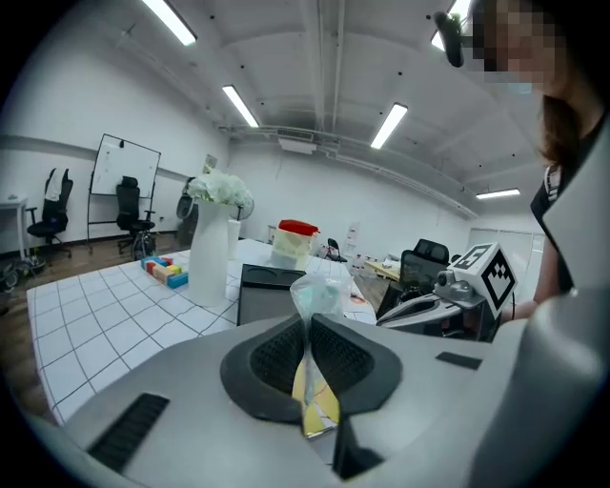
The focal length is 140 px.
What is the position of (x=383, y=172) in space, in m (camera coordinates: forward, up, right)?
(3.314, 1.893, 2.047)

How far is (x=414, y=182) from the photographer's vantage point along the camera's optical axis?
3.19 metres

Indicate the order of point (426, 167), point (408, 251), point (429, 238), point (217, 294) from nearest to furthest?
point (217, 294) → point (408, 251) → point (426, 167) → point (429, 238)

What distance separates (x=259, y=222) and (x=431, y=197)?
5.19m

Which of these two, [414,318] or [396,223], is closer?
[414,318]

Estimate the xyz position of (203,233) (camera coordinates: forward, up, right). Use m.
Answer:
(0.264, 0.020, -0.215)

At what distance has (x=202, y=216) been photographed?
25.9cm

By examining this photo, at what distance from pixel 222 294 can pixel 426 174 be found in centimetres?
508.0

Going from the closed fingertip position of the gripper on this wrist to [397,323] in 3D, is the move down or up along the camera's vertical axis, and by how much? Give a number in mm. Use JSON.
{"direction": "down", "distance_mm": 43}

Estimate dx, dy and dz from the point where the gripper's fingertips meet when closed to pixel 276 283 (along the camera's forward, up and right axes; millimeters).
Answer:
(241, -48, -82)

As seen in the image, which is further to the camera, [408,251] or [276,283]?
[408,251]

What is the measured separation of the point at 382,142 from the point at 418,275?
8.314ft

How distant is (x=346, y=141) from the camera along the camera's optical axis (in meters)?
3.13

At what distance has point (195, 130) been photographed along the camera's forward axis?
93.13 inches

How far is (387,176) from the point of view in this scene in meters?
3.38

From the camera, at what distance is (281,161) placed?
3.78 m

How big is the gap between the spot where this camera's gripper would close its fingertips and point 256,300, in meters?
0.21

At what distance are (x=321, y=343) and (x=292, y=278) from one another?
325 mm

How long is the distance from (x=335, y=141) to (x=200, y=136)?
335.7 cm

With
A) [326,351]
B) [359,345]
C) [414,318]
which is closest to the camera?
[359,345]

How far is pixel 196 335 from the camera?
0.658ft

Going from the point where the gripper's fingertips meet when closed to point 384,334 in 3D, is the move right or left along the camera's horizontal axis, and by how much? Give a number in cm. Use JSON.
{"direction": "right", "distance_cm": 3.5}

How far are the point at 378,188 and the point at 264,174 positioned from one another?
3.26 meters

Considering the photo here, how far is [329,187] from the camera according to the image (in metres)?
3.71

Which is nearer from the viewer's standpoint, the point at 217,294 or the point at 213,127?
the point at 217,294

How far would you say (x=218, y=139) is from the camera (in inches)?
126.28

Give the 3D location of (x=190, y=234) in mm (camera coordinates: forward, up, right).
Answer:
(2475, 172, -2377)
